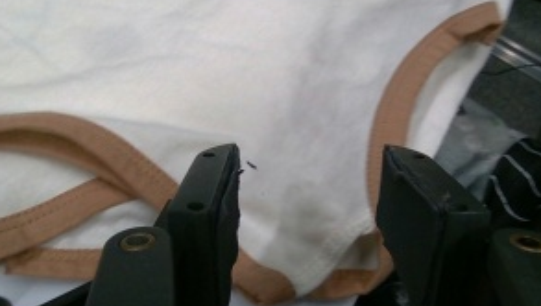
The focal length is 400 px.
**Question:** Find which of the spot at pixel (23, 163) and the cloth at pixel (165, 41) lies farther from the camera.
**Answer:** The more distant is the cloth at pixel (165, 41).

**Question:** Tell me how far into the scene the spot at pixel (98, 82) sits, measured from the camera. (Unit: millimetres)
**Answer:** Around 165 millimetres.

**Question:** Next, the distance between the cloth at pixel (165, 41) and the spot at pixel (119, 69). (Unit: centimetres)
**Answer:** approx 2.4 centimetres

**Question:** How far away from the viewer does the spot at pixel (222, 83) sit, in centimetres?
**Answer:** 17.1 centimetres from the camera.

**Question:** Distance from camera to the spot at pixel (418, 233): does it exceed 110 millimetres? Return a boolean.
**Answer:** False

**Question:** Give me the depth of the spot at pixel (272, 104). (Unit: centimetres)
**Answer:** I'd estimate 16.9 centimetres.

